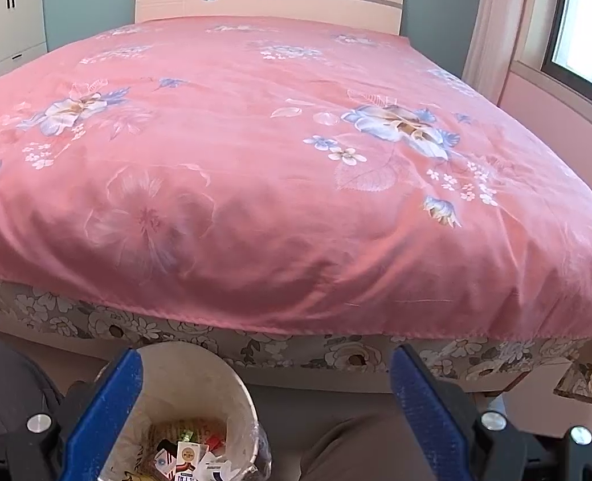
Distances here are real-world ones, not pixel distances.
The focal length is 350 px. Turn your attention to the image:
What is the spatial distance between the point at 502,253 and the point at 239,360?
39.4cm

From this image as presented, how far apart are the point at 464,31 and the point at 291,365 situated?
2.53 meters

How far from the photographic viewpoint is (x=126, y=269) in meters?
0.37

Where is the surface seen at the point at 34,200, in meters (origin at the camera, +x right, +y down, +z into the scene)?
(-0.320, -0.054, 0.342)

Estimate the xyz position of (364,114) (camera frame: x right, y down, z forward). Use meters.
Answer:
(0.125, -0.222, 0.585)

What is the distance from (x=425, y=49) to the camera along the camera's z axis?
2.09 metres

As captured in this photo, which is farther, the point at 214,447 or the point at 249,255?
the point at 214,447

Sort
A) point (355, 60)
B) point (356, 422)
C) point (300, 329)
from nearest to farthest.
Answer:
point (356, 422), point (300, 329), point (355, 60)

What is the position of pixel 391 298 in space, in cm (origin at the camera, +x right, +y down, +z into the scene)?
(10.8, 6.4, 37.9)

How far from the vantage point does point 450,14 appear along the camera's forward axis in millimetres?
1896

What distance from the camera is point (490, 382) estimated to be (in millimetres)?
667

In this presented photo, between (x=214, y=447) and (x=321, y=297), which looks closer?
(x=321, y=297)

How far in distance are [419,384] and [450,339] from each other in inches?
15.56

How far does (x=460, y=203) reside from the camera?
0.41 metres

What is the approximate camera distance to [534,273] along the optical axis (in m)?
0.38

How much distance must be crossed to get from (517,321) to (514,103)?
186.6 centimetres

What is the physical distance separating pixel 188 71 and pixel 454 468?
864 mm

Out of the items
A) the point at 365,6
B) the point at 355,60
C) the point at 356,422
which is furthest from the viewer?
the point at 365,6

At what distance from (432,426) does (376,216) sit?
30.8 cm

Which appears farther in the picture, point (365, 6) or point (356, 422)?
point (365, 6)

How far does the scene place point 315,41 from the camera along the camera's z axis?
1334 millimetres

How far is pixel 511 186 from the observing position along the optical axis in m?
0.48

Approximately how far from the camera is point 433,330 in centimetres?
41.2
